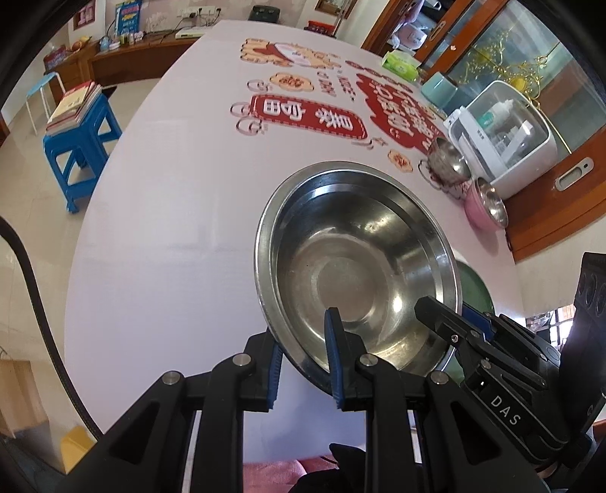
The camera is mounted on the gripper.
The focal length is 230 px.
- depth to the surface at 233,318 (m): 0.200
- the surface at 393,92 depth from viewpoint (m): 0.515
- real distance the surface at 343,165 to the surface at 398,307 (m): 0.113
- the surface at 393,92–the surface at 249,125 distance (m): 0.503
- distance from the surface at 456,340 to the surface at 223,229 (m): 0.223
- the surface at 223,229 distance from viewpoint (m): 0.228
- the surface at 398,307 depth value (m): 0.168
